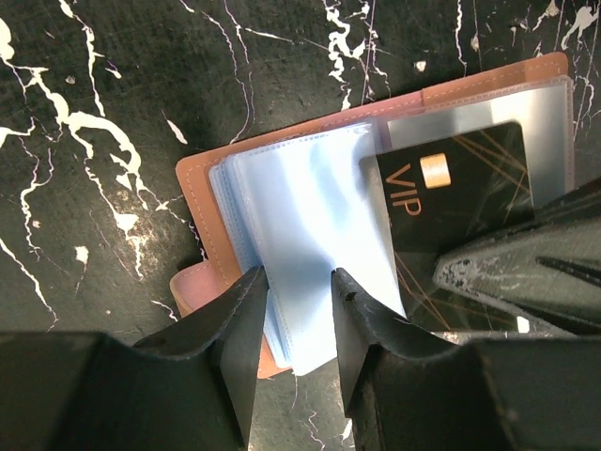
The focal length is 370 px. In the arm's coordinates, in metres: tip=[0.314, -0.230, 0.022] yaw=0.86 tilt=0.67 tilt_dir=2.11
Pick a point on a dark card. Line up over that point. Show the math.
Dark card: at (455, 188)
Spot straight below the gripper: (295, 274)
Gap right in the picture ≈ 0.052 m
Gap up in the picture ≈ 0.038 m
Picture right, in the arm's axes = (cos(yaw), sin(yaw)) = (cos(0.86), sin(0.86)) = (0.652, 0.758)
Picture up, in the arm's axes = (-sin(yaw), cos(yaw)) = (-0.758, 0.652)
Move = gap right · picture right + gap up · picture up = 0.052 · (0.652, 0.758) + 0.038 · (-0.758, 0.652) = (0.005, 0.064) m
Goal = tip + move = (0.314, -0.230) + (0.005, 0.064) = (0.319, -0.166) m
Length of the move = √(0.005² + 0.064²) = 0.064 m
Lined up before moving (within 0.02 m)? 0.064 ≥ 0.02, so no
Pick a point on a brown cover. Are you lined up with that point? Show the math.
Brown cover: at (543, 68)
Spot straight below the gripper: (295, 274)
Gap right in the picture ≈ 0.106 m
Gap up in the picture ≈ 0.086 m
Picture right, in the arm's axes = (cos(yaw), sin(yaw)) = (cos(0.86), sin(0.86)) = (0.652, 0.758)
Picture up, in the arm's axes = (-sin(yaw), cos(yaw)) = (-0.758, 0.652)
Move = gap right · picture right + gap up · picture up = 0.106 · (0.652, 0.758) + 0.086 · (-0.758, 0.652) = (0.004, 0.136) m
Goal = tip + move = (0.314, -0.230) + (0.004, 0.136) = (0.318, -0.094) m
Length of the move = √(0.004² + 0.136²) = 0.136 m
Lined up (within 0.02 m)? 0.136 ≥ 0.02, so no
